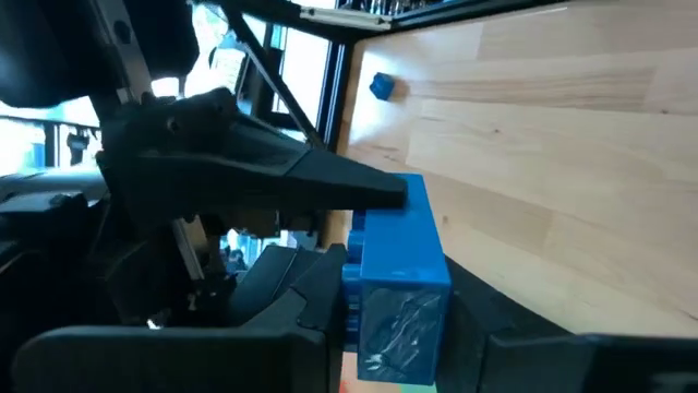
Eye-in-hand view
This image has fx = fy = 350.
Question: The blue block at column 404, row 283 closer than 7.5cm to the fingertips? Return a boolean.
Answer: true

